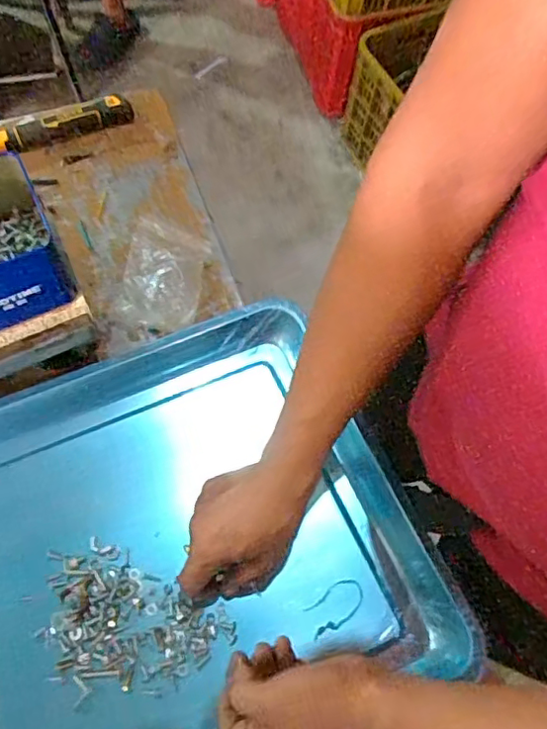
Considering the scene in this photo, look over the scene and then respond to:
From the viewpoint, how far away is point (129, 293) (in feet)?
2.105

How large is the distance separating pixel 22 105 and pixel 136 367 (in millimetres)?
1649

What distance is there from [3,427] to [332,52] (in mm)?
1480

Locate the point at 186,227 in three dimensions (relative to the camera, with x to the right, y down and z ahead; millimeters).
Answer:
(-107, -163, 685)

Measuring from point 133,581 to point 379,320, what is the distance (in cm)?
33.0

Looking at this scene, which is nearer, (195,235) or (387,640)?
(387,640)

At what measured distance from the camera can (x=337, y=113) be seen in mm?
1844

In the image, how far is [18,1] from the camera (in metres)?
1.928

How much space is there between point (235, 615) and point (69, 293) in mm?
335

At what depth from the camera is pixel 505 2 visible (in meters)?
0.281

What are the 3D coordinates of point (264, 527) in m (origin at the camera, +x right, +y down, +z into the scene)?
(-0.010, 0.130, 0.468)

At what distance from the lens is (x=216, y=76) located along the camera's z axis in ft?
5.920

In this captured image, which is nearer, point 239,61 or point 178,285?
point 178,285

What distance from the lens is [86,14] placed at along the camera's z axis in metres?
1.920

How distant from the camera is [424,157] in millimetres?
353

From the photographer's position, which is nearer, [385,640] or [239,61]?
[385,640]

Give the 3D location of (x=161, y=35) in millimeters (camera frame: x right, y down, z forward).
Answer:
(-365, -1047, 1833)

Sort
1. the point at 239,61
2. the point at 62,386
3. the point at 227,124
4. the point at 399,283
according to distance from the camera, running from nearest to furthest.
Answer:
the point at 399,283 → the point at 62,386 → the point at 227,124 → the point at 239,61

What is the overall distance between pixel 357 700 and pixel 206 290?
427mm

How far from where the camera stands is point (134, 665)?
0.501 metres

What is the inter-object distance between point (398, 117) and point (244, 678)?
39.5cm

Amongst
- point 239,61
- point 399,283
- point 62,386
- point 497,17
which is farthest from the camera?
point 239,61

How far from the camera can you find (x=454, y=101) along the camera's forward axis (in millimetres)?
324
